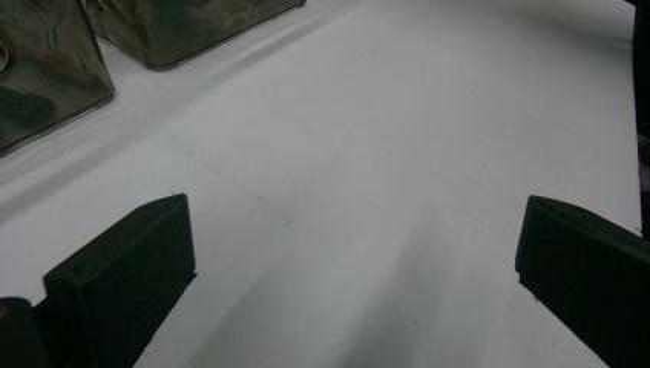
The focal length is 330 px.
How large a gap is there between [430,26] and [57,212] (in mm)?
288

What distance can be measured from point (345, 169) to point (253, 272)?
6.8 centimetres

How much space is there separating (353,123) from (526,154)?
105 mm

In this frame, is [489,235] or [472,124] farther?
[472,124]

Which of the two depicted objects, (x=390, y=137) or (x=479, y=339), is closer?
(x=479, y=339)

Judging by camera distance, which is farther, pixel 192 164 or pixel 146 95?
pixel 146 95

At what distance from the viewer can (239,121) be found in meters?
0.175

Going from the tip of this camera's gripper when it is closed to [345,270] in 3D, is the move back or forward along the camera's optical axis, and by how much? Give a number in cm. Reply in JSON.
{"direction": "forward", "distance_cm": 1.9}

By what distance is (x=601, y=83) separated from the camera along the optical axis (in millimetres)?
268

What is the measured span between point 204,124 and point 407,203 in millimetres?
109

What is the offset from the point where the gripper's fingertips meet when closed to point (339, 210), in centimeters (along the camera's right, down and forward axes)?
(-0.3, 0.4, 3.6)

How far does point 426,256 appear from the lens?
14.2cm

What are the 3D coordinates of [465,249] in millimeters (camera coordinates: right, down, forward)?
(62, 29, 147)

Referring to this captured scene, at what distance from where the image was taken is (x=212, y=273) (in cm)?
12.4

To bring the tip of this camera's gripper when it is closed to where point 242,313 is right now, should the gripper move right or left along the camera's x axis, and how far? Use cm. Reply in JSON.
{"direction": "left", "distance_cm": 3.8}

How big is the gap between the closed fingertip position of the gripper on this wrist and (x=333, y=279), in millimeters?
34

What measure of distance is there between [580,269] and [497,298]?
7.4 cm

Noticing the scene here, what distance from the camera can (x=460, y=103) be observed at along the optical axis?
0.218 m

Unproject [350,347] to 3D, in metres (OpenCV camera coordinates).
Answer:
(0.009, 0.056, 0.115)

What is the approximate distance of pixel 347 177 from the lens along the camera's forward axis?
163mm

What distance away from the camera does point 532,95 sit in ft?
0.783

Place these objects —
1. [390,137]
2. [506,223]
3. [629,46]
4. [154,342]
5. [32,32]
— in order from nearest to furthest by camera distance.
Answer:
[154,342] → [32,32] → [506,223] → [390,137] → [629,46]

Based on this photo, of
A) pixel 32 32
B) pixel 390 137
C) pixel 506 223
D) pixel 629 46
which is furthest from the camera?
pixel 629 46

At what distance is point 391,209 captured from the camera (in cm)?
15.5

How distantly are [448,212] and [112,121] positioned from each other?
6.65 inches

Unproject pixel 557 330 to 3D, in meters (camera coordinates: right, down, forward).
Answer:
(0.091, 0.057, 0.129)

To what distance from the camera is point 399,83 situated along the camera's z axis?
221mm
